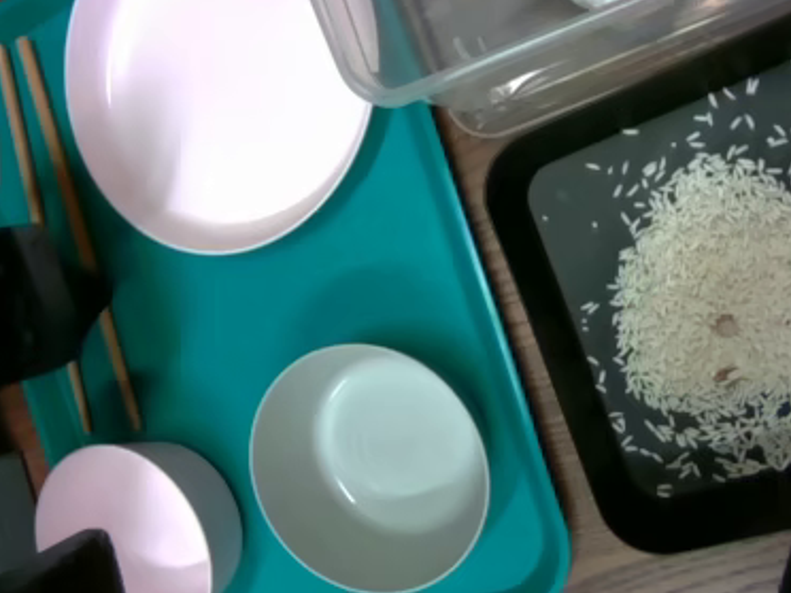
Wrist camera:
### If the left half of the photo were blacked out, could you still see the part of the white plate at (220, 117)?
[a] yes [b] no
b

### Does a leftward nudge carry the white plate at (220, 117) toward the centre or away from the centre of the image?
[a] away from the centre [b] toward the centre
a

